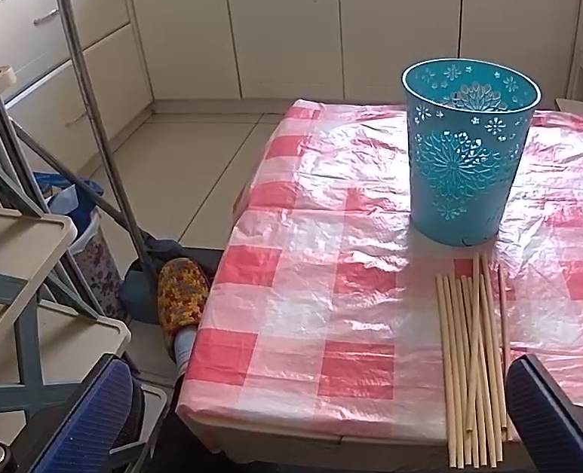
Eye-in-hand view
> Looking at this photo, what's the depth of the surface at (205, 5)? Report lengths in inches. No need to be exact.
55 in.
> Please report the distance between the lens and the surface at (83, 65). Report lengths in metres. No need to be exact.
0.58 m.
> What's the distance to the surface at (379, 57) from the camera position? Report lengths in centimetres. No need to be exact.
137 cm.
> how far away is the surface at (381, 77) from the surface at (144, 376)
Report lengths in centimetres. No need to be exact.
113 cm.
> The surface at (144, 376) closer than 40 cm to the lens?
No.
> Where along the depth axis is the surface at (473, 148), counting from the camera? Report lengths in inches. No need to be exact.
15 in.
